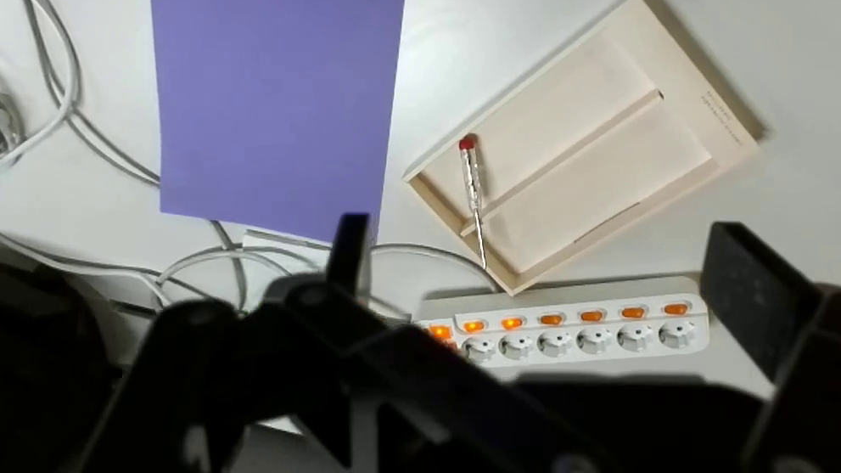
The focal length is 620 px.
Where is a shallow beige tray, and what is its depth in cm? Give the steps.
Location: (614, 130)
Endpoints: (460, 235), (698, 69)
Apparent size = sqrt((698 - 460)^2 + (235 - 69)^2) = 290 px
Real size ≈ 28.4 cm
Depth = focal length * real size / apparent size = 620 * 28.4 / 290 = 60.7 cm
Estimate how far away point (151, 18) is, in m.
0.637
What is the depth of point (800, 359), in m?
0.092
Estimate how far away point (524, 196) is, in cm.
64.9
